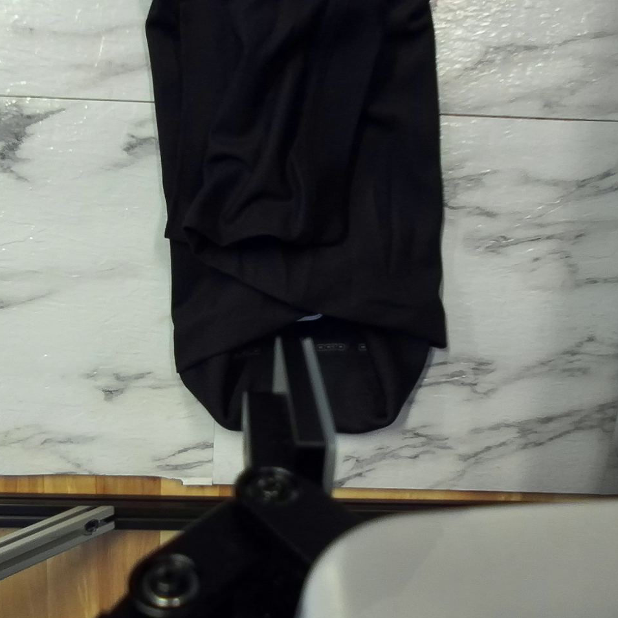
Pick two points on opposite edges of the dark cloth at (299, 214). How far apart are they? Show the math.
Actual span ≈ 18.6 cm
Opposite edges: (168, 219), (441, 209)
Span in pixels = √((441 − 168)² + (219 − 209)²) = 273 px
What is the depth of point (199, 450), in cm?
52.0
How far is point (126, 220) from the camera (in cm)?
47.2
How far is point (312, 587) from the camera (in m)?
0.077
